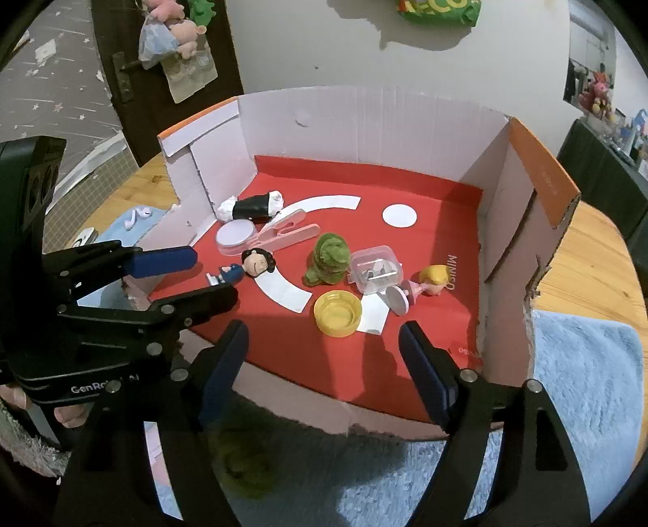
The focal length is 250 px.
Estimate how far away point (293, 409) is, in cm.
9.2
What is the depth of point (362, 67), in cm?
93.3
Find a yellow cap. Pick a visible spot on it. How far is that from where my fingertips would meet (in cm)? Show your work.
Where the fingertips would meet: pixel (323, 327), depth ≈ 12.9 cm
Yellow cap: pixel (337, 313), depth ≈ 15.6 cm
Forward = object depth - fingertip depth = 15.6 - 12.9 = 2.7 cm
Right of the fingertips ≈ 0.9 cm
Down from the fingertips ≈ -0.2 cm
Distance = √(forward² + right² + down²) = √(2.7² + 0.9² + (-0.2)²) = 2.9 cm
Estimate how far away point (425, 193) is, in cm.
23.1
